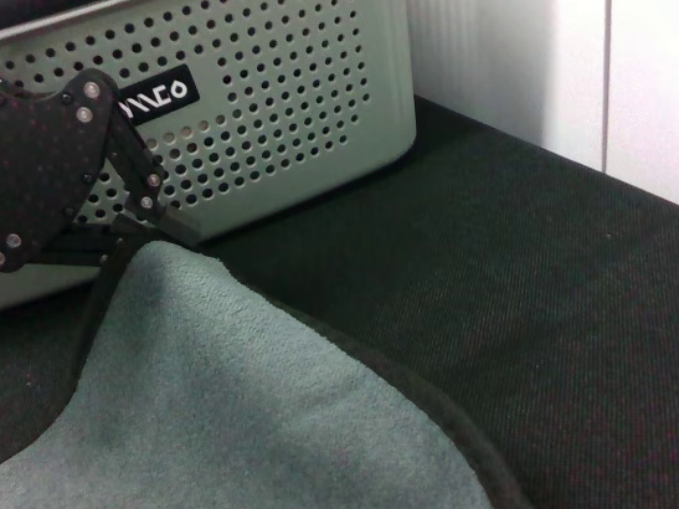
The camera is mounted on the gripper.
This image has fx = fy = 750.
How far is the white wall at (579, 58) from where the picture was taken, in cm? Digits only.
47.8

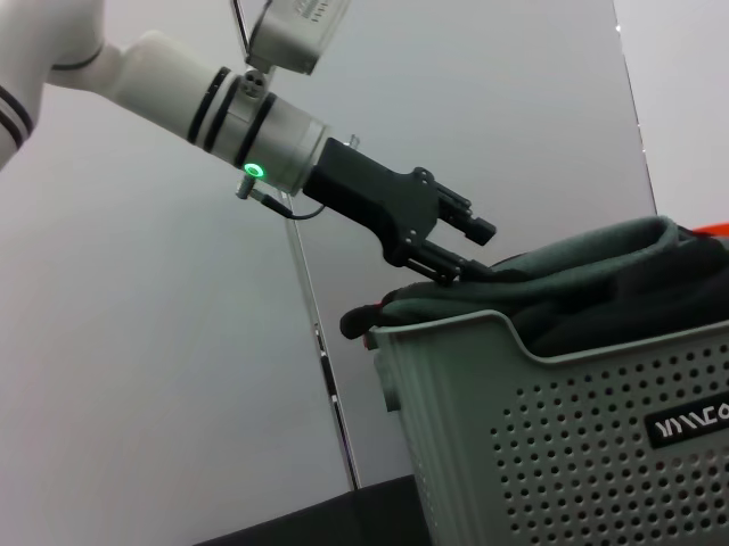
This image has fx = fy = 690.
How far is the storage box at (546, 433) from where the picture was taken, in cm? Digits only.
41.6

